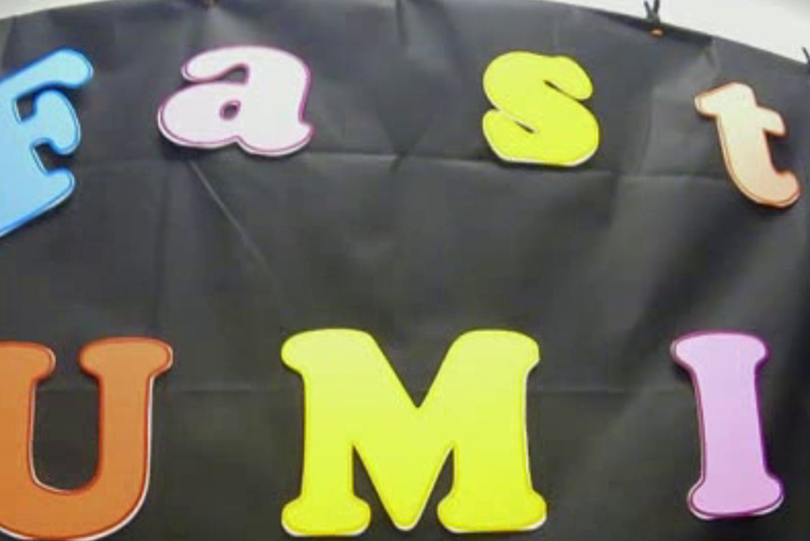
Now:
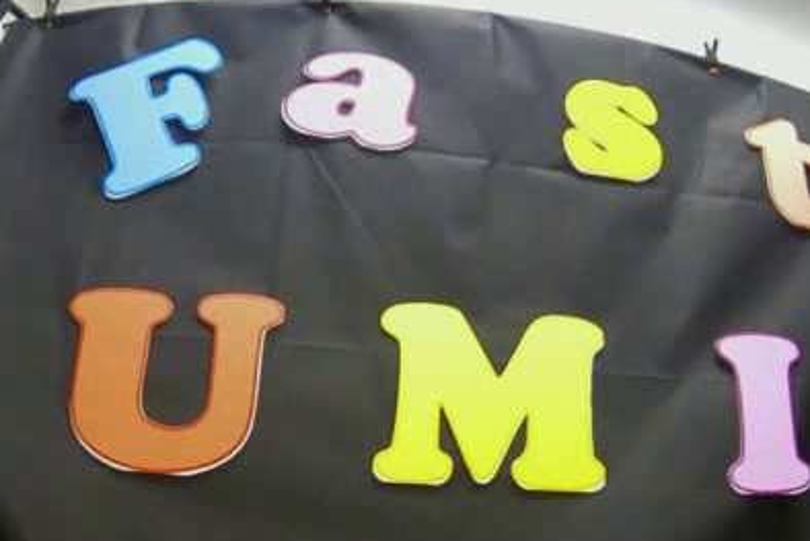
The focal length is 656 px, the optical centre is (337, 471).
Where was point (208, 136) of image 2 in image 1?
[82, 160]
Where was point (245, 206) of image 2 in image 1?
[126, 235]
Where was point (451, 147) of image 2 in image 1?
[353, 144]
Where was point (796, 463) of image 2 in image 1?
[764, 479]
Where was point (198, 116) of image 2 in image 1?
[70, 137]
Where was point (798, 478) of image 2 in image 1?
[767, 496]
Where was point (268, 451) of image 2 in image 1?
[169, 509]
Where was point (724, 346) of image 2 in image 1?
[680, 350]
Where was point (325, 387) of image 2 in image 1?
[225, 434]
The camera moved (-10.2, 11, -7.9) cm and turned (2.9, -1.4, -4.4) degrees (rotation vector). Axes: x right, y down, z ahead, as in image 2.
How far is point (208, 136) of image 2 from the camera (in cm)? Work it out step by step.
In image 1: (82, 160)
Lens distortion: too large to triangulate
Depth by eye ≈ 90.7 cm
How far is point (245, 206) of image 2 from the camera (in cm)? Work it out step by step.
In image 1: (126, 235)
Lens distortion: too large to triangulate
Depth by eye ≈ 90.4 cm
